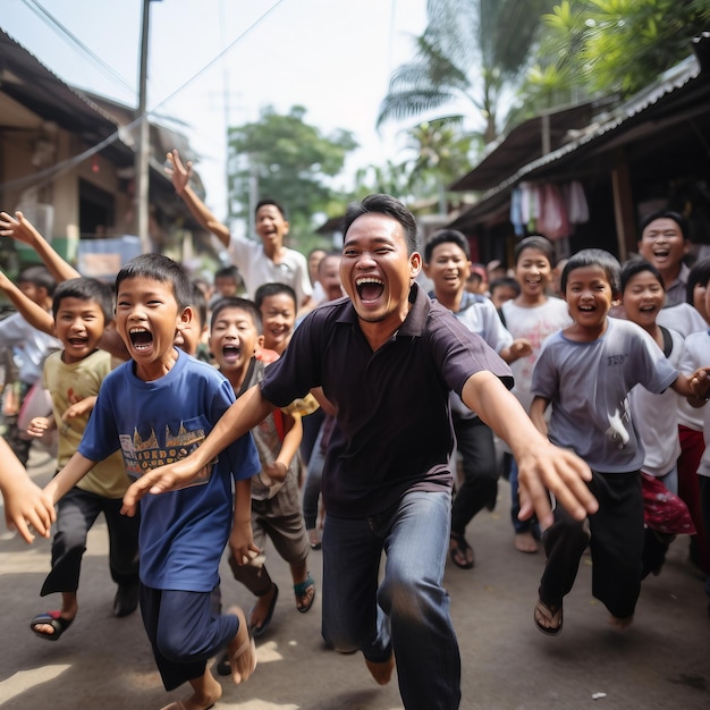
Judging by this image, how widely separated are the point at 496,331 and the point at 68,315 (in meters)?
2.53

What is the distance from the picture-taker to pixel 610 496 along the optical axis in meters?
2.98

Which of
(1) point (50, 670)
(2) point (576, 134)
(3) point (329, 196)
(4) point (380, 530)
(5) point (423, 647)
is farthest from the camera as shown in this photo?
(3) point (329, 196)

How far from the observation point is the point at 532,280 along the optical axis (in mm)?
4508

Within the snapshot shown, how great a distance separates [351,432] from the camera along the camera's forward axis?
250 cm

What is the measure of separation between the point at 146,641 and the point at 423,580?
182 centimetres

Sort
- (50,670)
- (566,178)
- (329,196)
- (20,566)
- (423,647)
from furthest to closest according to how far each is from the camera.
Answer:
(329,196)
(566,178)
(20,566)
(50,670)
(423,647)

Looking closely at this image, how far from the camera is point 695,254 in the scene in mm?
6852

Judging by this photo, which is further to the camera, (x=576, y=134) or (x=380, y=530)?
(x=576, y=134)

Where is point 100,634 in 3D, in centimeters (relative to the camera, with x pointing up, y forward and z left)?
(-140, 320, 127)

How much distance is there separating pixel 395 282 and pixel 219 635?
1499mm

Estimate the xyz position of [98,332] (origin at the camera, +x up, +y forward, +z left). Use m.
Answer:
(0.12, 3.41, 1.37)

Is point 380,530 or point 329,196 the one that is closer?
point 380,530

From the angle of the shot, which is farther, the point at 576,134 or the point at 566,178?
the point at 576,134

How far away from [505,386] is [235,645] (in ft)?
5.17

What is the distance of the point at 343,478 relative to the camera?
8.34ft

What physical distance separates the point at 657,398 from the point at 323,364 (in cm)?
212

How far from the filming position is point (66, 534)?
2963 millimetres

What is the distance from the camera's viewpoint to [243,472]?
2648 millimetres

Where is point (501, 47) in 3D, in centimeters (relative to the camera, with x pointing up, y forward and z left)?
(821, 1705, -391)

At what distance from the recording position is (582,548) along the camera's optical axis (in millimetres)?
2787

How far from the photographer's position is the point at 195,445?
2.60 metres

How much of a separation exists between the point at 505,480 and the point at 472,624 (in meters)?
3.18
